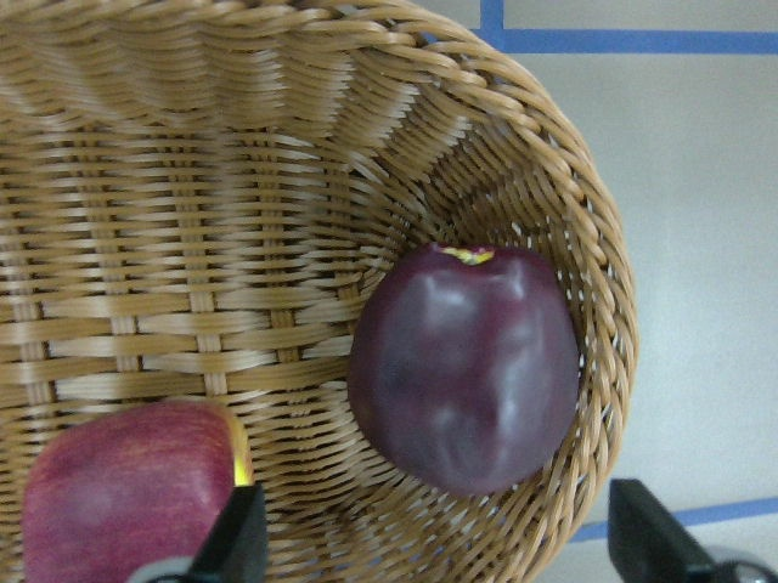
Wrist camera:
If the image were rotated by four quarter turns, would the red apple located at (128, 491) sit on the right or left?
left

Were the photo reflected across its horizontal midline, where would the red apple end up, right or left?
left

